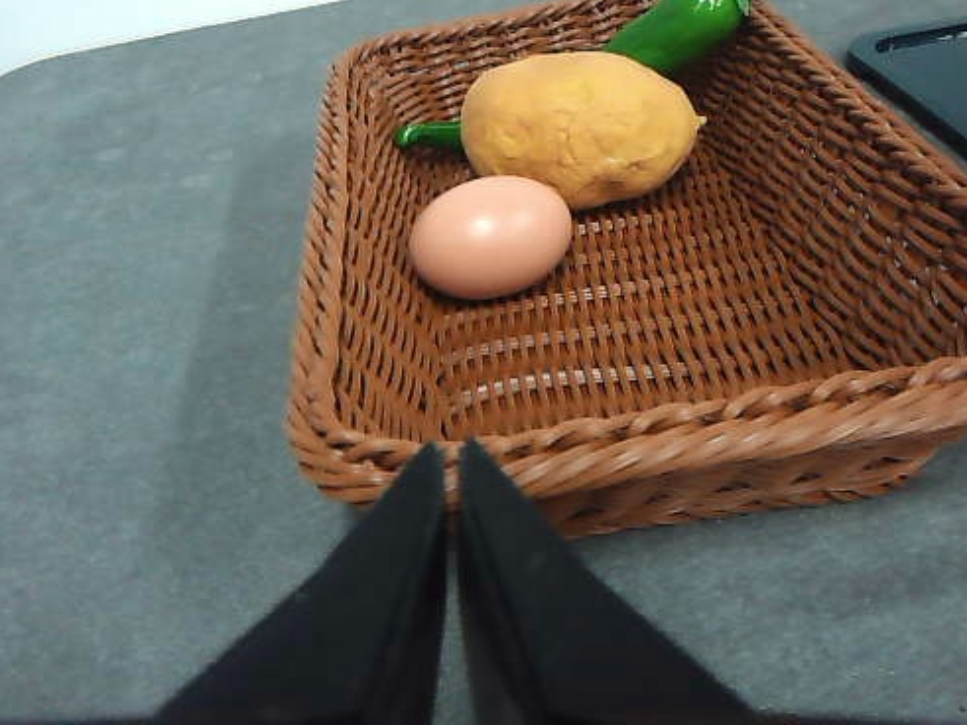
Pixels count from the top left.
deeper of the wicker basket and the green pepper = the green pepper
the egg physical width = 5.8 centimeters
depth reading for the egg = 30.7 centimeters
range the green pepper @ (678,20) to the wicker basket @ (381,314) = 19.4 centimeters
